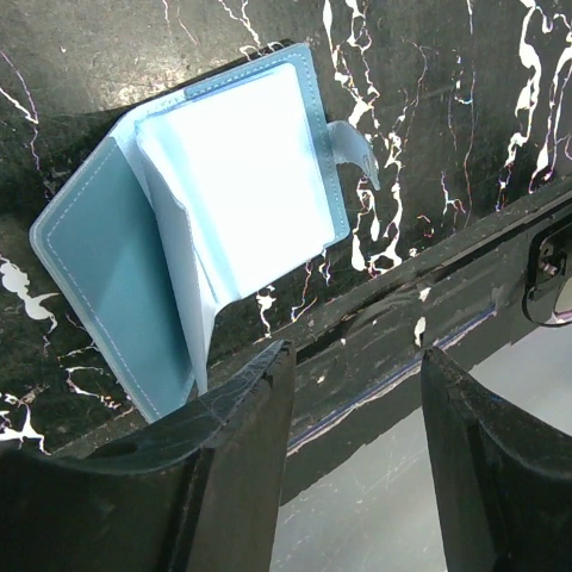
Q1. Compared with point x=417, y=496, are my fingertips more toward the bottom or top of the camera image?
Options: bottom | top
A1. top

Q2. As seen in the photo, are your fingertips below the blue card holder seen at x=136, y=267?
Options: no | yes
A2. yes

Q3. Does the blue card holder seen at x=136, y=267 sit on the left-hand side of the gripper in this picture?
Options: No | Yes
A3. Yes

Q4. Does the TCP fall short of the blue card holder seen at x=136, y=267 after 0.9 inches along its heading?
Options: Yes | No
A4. Yes

